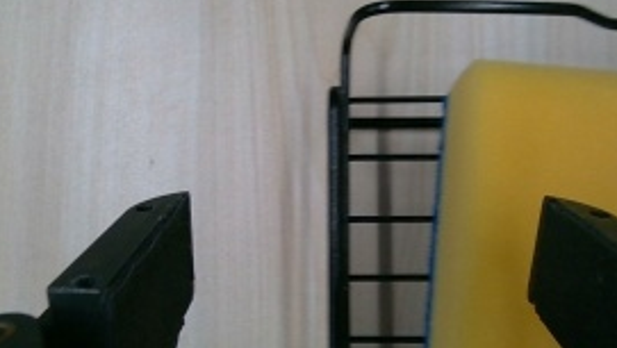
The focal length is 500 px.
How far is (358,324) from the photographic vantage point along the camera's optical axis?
0.577 ft

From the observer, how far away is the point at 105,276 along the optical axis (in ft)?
0.223

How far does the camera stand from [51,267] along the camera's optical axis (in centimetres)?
18.1

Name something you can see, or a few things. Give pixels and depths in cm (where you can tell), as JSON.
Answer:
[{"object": "black wire rack", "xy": [340, 255]}, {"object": "yellow sponge", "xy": [495, 249], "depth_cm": 11.2}]

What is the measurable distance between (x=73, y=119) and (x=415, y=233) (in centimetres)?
13.3

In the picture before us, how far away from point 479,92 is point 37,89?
0.520 feet

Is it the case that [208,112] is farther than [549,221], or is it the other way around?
[208,112]

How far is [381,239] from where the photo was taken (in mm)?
178

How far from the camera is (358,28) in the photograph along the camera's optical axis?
0.185 meters

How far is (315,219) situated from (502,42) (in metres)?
0.095

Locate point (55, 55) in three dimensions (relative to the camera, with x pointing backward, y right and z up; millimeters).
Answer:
(-188, -95, 45)

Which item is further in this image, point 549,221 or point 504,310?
point 504,310

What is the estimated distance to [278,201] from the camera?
18.0cm

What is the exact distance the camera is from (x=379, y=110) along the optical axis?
182 mm

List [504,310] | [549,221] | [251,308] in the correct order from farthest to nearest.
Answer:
[251,308], [504,310], [549,221]

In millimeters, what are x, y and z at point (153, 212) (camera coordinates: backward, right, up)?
(-89, -28, -7)

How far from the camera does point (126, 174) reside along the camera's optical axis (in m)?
0.183
